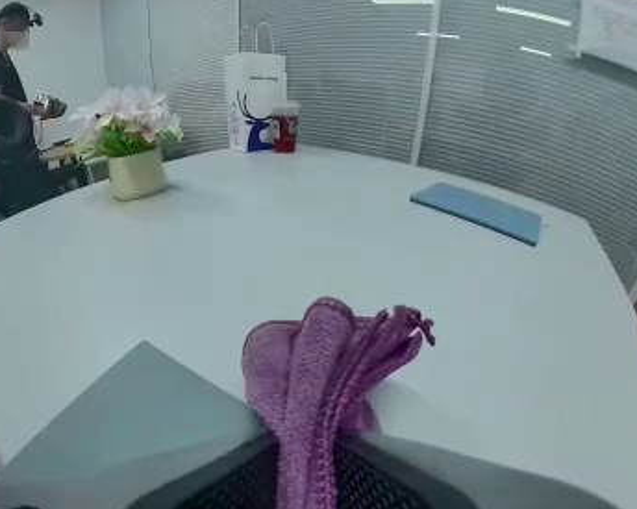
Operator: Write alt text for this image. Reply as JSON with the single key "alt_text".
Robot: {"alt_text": "A purple cloth held in a gripper above a white table, with flowers, a paper bag and a red cup toward the back."}
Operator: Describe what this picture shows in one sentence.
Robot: A gripper holds a bunched-up purple cloth over a large white table with a potted plant of pale flowers, a paper bag, a red cup and a flat blue item on it, while a person stands in the background.
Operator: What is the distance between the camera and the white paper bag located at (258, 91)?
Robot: roughly 74.4 cm
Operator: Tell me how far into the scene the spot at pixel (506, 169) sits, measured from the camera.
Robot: roughly 97.6 cm
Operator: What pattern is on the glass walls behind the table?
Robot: Thin horizontal stripes
